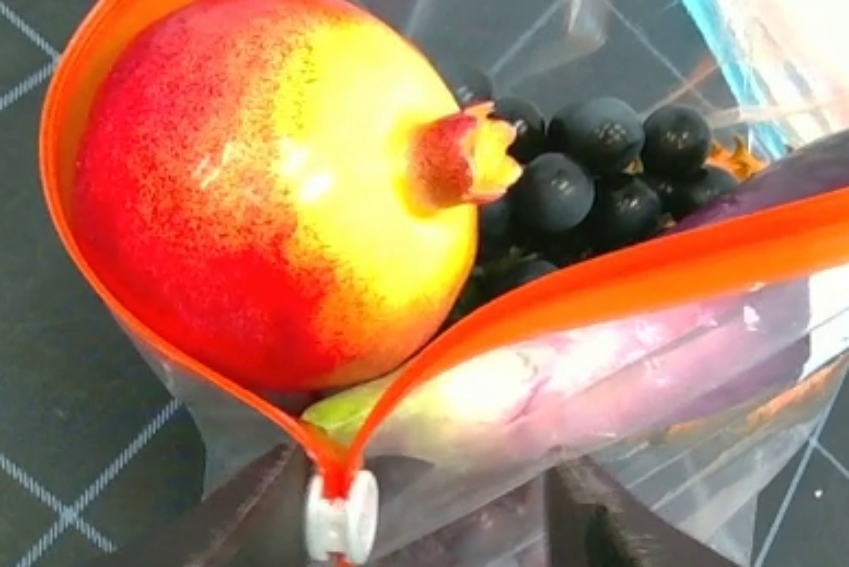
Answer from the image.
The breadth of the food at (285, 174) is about 6.8 cm.
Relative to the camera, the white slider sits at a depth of 13.9 cm.
